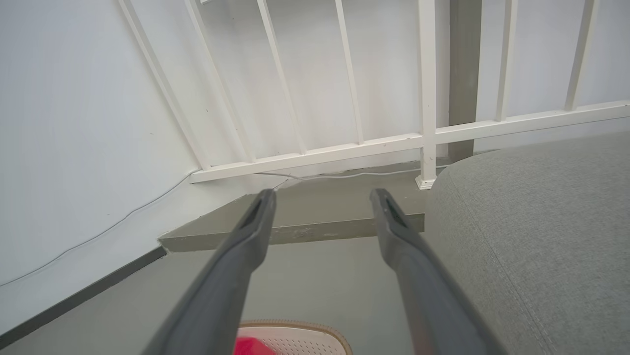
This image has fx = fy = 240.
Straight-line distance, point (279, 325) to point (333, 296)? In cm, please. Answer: 21.0 cm
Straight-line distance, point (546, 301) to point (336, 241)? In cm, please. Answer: 60.2 cm
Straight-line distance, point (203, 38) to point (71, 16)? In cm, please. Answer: 37.3 cm
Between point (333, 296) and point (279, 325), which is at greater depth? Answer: Point (333, 296)
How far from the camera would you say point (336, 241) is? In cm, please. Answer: 77.8 cm
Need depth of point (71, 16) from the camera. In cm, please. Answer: 61.9 cm
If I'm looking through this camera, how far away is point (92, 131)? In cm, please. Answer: 71.0 cm
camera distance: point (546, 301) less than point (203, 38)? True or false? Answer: True
